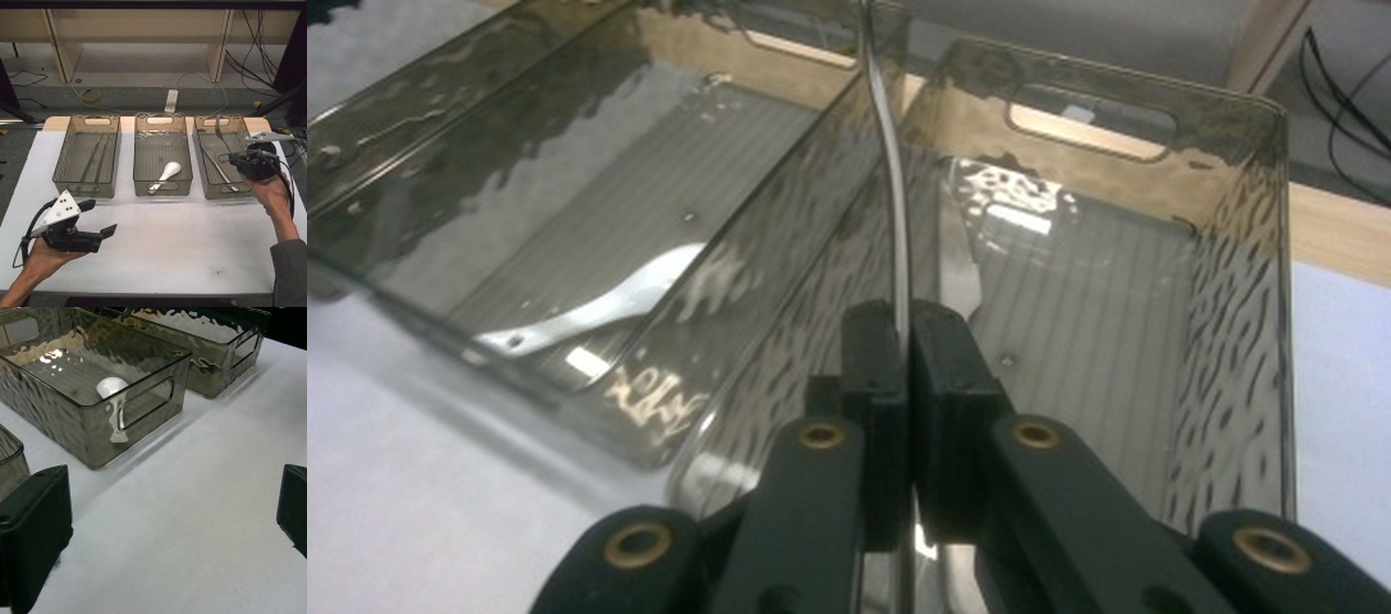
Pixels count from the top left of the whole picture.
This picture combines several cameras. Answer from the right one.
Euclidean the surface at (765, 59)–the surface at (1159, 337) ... 289mm
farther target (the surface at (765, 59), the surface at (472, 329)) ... the surface at (765, 59)
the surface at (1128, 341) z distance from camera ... 265mm
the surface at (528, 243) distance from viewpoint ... 305mm
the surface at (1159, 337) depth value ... 266mm
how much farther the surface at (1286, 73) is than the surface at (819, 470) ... 1524mm
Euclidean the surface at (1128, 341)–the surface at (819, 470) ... 244mm
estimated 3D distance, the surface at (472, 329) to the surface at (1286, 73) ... 2073mm
